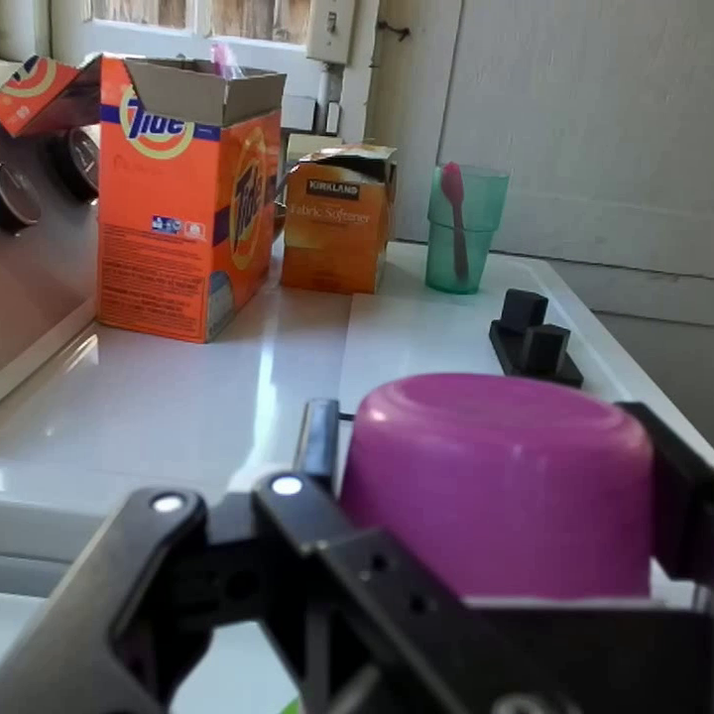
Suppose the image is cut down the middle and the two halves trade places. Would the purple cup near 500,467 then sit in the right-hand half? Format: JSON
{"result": "no"}
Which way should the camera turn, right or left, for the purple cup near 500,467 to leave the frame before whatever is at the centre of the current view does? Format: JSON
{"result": "left"}
